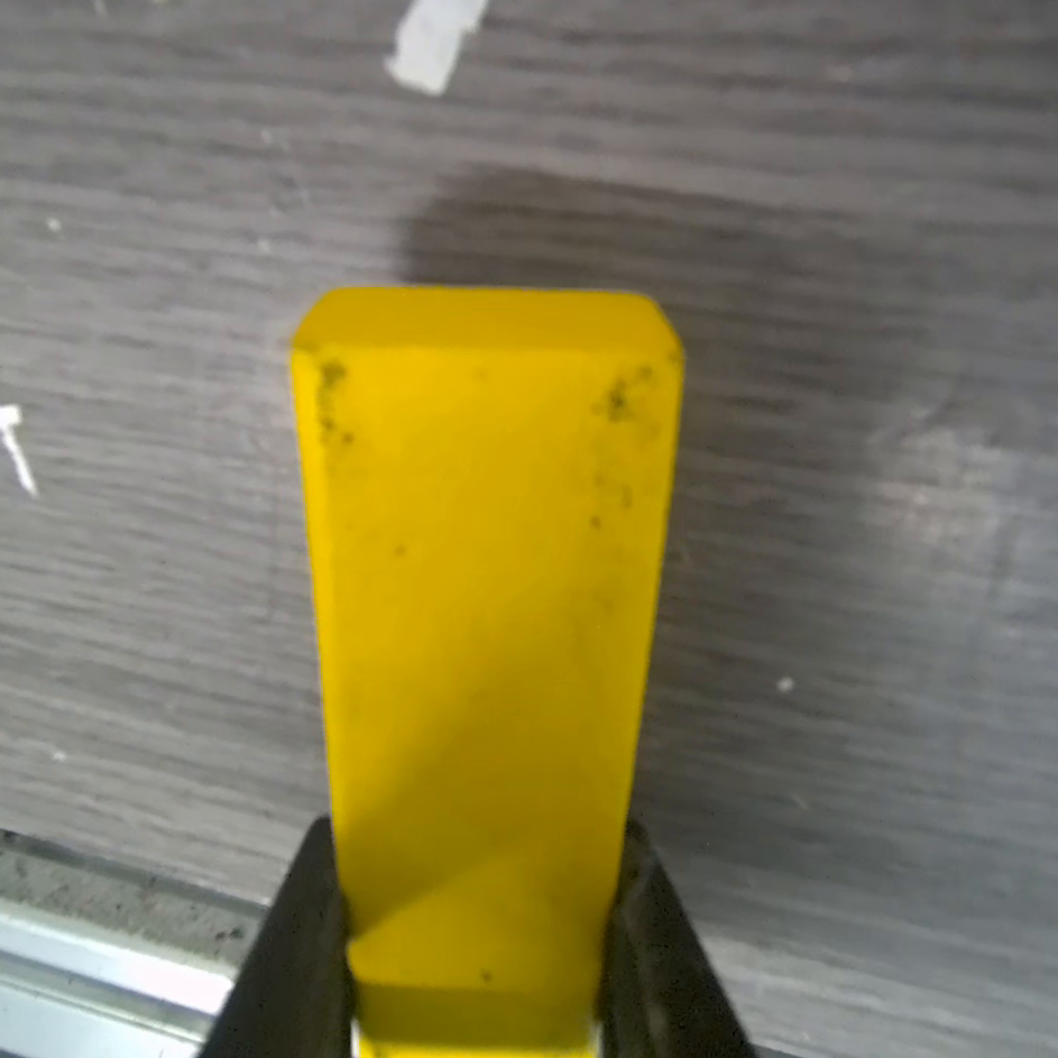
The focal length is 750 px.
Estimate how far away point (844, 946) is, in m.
0.093
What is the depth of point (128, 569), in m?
0.095
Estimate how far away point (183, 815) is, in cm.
11.1
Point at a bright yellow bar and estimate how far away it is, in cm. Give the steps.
Pixel: (442, 742)
Edges: (323, 686), (643, 686)
Size in pixels = 643 - 323 = 320 px
Actual size ~ 2.9 cm
Distance = focal length * actual size / size in pixels = 750 * 2.9 / 320 = 6.8 cm
